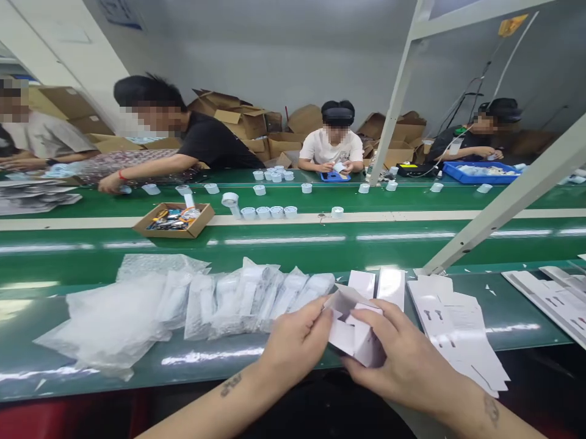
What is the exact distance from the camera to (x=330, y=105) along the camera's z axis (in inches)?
40.69

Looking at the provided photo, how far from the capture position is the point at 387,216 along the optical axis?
0.844m

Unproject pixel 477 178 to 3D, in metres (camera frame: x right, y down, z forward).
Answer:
(1.124, -0.333, 0.990)

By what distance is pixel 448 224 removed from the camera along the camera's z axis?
808 millimetres

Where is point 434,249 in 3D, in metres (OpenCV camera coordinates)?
(0.556, 0.156, 0.670)

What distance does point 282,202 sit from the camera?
44.01 inches

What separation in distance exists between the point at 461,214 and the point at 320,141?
104.0cm

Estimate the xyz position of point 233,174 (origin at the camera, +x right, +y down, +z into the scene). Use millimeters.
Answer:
(-363, -379, 1321)

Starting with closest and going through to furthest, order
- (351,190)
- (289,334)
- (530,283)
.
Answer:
(289,334) → (530,283) → (351,190)

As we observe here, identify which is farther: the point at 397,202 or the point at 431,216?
the point at 397,202

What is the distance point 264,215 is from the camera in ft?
2.937

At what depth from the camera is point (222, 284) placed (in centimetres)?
58.7

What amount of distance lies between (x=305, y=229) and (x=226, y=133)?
915 mm

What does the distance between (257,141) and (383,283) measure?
10.315 feet

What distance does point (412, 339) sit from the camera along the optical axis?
7.60 inches

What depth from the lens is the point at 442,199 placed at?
1.097 metres

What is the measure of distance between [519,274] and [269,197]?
1168 mm

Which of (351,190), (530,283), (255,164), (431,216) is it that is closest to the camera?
(530,283)

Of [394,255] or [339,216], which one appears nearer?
[394,255]

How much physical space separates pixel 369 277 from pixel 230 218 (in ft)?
2.207

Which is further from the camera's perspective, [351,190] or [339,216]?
[351,190]

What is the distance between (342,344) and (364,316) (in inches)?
1.77

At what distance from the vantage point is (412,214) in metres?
0.852
